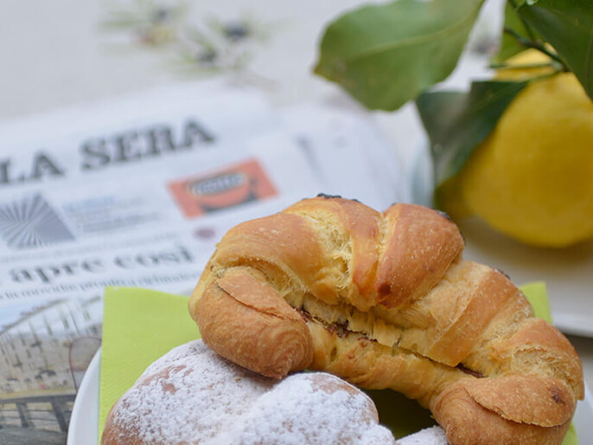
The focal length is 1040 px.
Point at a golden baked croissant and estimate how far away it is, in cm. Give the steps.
Pixel: (391, 321)
Edge pixels: (216, 247), (578, 399)
Span in the image = √((578 - 216)² + (399 - 247)²) = 393 px
Actual span ≈ 12.3 cm
Depth = focal length · actual span / span in the image = 1040 · 12.3 / 393 = 32.5 cm
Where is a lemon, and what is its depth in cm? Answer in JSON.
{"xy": [553, 165], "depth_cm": 40.5}
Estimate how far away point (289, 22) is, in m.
0.605
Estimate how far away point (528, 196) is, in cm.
41.5
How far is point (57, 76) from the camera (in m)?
0.559
